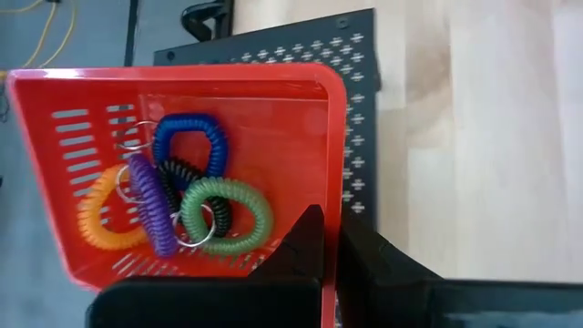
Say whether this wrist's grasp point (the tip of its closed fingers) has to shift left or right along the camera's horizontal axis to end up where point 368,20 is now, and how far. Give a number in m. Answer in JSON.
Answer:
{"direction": "right", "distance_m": 0.050}

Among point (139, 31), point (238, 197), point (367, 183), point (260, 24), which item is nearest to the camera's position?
point (238, 197)

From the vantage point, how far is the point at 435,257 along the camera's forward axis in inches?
12.62

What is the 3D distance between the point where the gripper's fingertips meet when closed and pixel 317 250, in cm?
3.9

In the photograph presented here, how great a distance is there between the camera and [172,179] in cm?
17.6

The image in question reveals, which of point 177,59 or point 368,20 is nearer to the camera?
point 368,20

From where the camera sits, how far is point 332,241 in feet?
0.287

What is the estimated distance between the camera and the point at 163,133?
0.575 feet

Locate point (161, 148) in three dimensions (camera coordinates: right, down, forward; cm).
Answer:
(-8.1, -1.1, 17.9)

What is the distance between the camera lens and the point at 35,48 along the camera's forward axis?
2102 mm

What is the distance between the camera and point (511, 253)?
0.297m

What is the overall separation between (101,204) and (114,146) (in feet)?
0.122

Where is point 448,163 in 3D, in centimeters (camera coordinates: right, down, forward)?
(17.7, -0.4, 33.6)

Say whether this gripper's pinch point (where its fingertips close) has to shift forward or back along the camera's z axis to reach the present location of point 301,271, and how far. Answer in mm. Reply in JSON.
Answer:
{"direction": "back", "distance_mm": 49}

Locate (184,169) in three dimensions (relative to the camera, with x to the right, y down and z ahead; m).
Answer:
(-0.065, 0.002, 0.173)

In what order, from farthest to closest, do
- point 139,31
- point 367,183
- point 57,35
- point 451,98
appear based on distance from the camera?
point 57,35, point 139,31, point 451,98, point 367,183

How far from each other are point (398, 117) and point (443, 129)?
0.053m

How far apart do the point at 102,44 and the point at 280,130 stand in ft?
7.191

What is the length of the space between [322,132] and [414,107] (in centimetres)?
25.5

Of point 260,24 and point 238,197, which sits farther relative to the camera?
point 260,24

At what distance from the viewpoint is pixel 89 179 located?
0.178m

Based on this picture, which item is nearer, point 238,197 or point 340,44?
point 238,197

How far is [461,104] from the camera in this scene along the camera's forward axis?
34.4 centimetres

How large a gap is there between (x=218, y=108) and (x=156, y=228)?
0.076m

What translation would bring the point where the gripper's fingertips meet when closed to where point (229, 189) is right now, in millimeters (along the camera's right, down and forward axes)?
(-46, -6, 53)

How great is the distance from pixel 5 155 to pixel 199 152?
3168 millimetres

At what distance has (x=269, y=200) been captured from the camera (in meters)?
0.171
